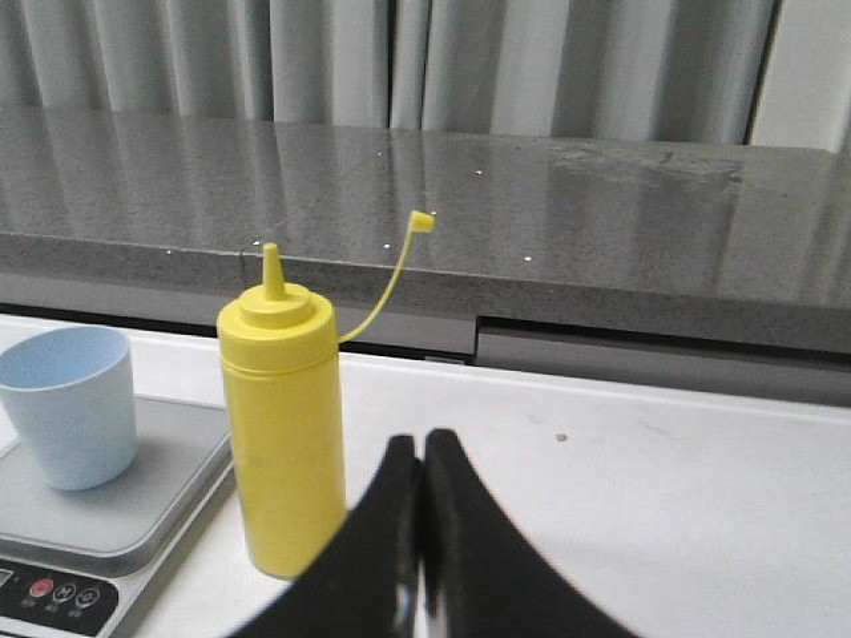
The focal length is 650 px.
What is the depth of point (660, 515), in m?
0.442
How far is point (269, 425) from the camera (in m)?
0.344
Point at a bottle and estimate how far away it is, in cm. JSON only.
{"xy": [279, 342], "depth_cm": 32.5}
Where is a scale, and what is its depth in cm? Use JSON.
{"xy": [81, 552], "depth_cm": 36.8}
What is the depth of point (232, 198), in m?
0.763
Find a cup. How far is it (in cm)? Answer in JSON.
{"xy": [60, 391], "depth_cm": 36.4}
